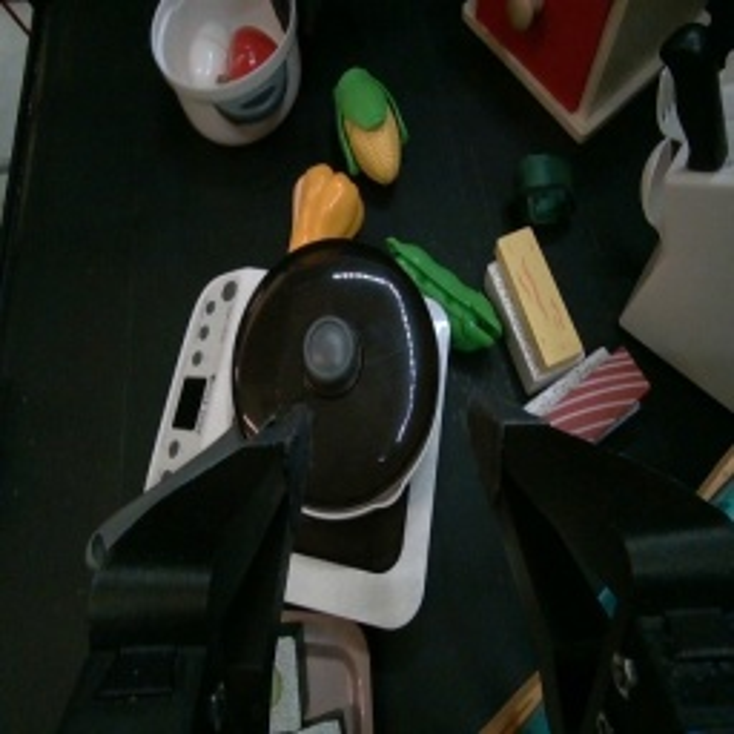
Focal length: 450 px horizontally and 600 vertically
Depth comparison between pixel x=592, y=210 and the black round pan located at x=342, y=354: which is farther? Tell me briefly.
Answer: Looks like pixel x=592, y=210.
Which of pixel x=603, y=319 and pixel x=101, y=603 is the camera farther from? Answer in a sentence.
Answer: Pixel x=603, y=319 is farther.
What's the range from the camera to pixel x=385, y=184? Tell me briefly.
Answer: Approximately 14.1 inches.
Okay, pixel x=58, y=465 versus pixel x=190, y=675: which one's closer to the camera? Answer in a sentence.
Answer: Pixel x=190, y=675 is nearer the lens.
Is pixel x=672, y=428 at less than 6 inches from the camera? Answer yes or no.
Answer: no
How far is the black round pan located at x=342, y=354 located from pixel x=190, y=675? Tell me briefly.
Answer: 6.1 inches or so.
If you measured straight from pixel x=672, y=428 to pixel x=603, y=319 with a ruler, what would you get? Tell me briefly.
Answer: Straight line: 2.6 inches.
